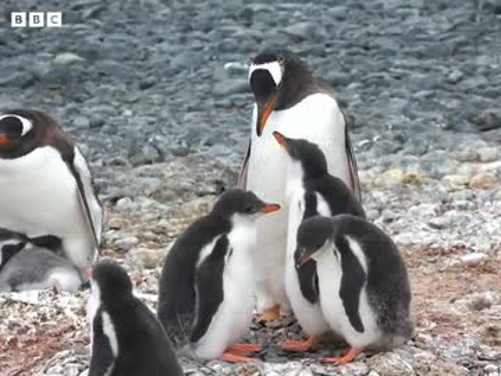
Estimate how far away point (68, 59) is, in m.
25.617
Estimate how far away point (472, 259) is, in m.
15.266
